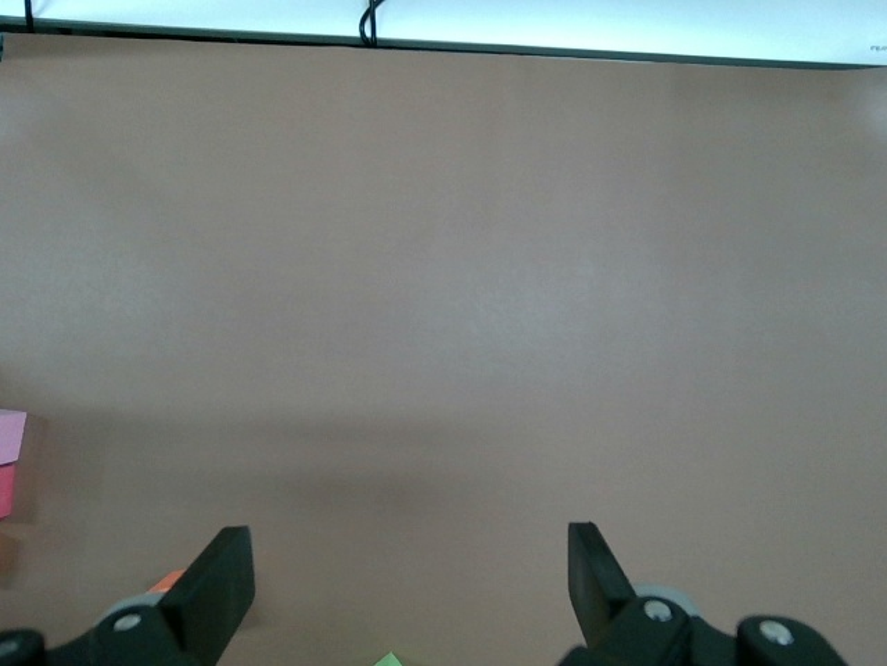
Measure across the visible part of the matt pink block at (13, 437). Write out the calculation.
Actual size ≈ 6.4 cm
Endpoints: (13, 411), (13, 462)
Apparent size = 462 - 411 = 51 px
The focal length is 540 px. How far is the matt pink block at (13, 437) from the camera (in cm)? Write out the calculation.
Depth = focal length · actual size / apparent size = 540 · 6.4 / 51 = 67.8 cm
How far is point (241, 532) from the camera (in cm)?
14.9
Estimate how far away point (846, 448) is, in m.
0.63
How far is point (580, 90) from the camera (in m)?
0.65
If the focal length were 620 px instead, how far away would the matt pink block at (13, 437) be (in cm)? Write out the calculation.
Depth = focal length · actual size / apparent size = 620 · 6.4 / 51 = 77.8 cm
